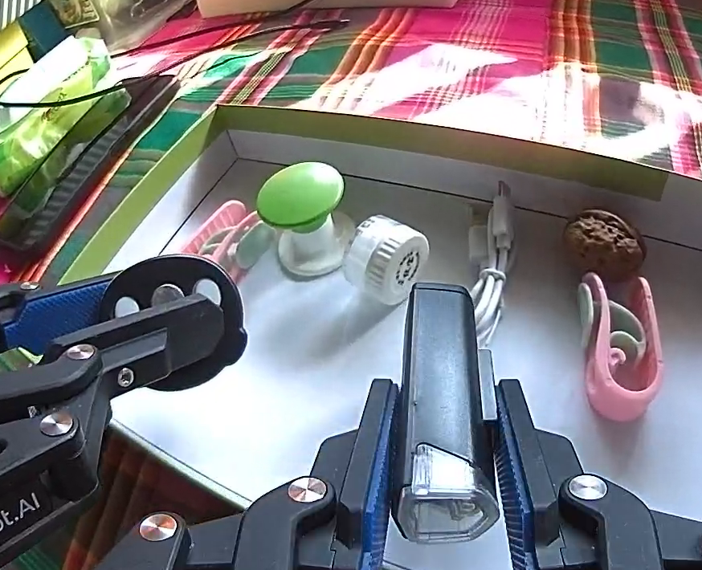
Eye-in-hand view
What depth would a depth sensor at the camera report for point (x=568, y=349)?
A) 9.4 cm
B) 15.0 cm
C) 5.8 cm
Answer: B) 15.0 cm
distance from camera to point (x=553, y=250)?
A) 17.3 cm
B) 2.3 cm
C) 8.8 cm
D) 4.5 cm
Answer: A) 17.3 cm
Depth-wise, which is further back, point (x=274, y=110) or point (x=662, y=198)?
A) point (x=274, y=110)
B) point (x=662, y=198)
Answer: A) point (x=274, y=110)
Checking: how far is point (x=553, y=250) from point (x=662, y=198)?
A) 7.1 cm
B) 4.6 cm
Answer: B) 4.6 cm
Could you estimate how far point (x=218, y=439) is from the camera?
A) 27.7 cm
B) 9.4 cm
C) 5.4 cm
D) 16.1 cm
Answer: D) 16.1 cm
